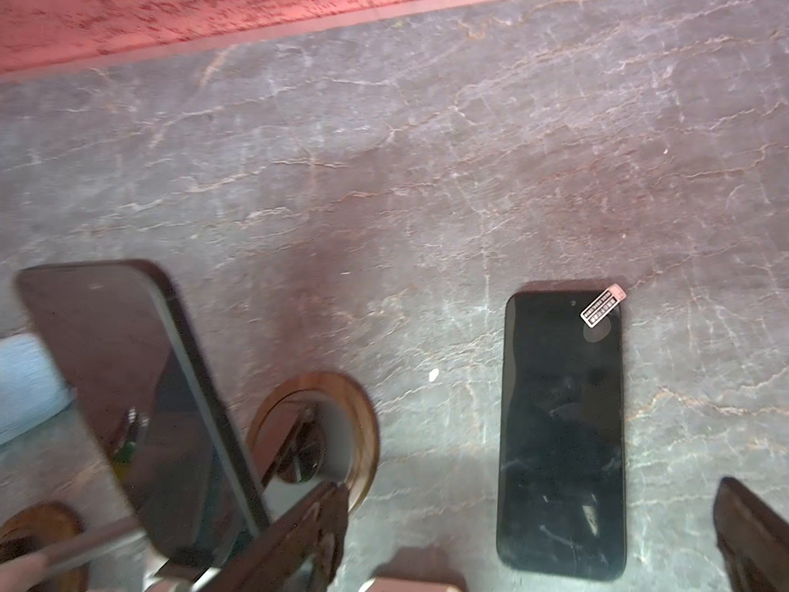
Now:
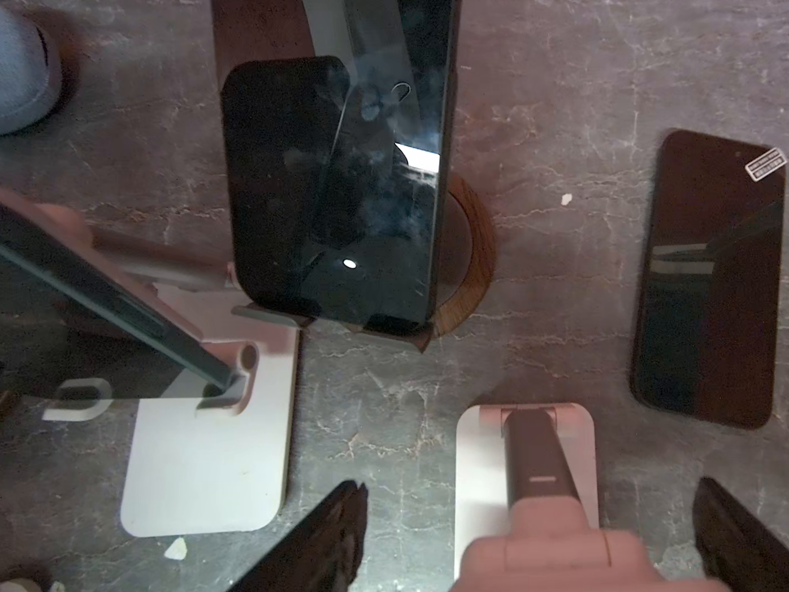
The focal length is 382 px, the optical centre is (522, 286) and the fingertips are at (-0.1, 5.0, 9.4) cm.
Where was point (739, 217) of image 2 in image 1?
[580, 366]
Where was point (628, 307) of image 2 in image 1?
[493, 469]
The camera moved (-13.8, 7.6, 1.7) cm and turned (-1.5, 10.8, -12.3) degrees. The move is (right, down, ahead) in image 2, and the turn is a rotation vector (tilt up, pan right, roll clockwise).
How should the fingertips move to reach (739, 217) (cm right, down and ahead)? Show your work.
Match in image 1: (580, 366)
Lens distortion: small
With the camera's turn undone = (580, 366) rotated by (1.5, -10.8, 12.3) degrees = (491, 358)
Parallax in x = 491 - 739 = -248 px
Pixels from centre = 491 - 522 = -31 px
Depth = (focal length · move right - pixels from centre · move ahead) / parallax = (382 · (-13.8) - (-31) · 1.7) / (-248) = (-5271.6 - (-52.7)) / (-248) = -5218.9 / (-248) = 21.0 cm
Right of the camera ≈ 12.0 cm
Down from the camera ≈ -3.5 cm
From the fingertips = (right, down, depth) - fingertips = (12.0, -3.5, 21.0) - (-0.1, 5.0, 9.4) = (12.1, -8.5, 11.6) cm
Would closing now pinch that exact spot? no
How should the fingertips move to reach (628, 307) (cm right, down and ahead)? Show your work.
Match in image 1: (493, 469)
Lens distortion: small
With the camera's turn undone = (493, 469) rotated by (1.5, -10.8, 12.3) degrees = (381, 446)
Parallax in x = 381 - 628 = -247 px
Pixels from centre = 381 - 522 = -141 px
Depth = (focal length · move right - pixels from centre · move ahead) / parallax = (382 · (-13.8) - (-141) · 1.7) / (-247) = (-5271.6 - (-239.7)) / (-247) = -5031.9 / (-247) = 20.4 cm
Right of the camera = (x - centre x) · depth / focal length = (628 - 522) · 20.4 / 382 = 5.7 cm
Down from the camera = (y - centre y) · depth / focal length = (307 - 286) · 20.4 / 382 = 1.1 cm
From the fingertips = (right, down, depth) - fingertips = (5.7, 1.1, 20.4) - (-0.1, 5.0, 9.4) = (5.8, -3.9, 11.0) cm
Would closing now pinch that exact spot? no
